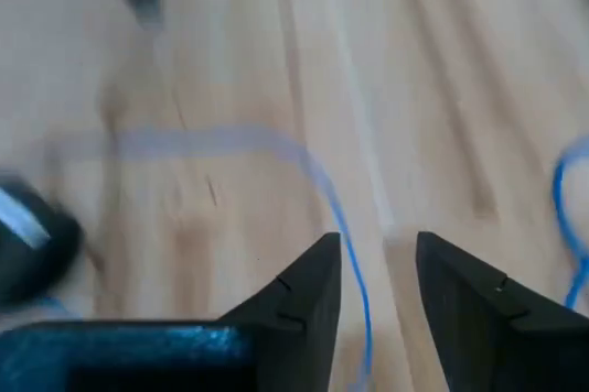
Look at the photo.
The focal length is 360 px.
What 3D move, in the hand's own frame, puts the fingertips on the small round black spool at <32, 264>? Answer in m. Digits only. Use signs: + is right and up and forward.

[-0.179, -0.047, 0.067]

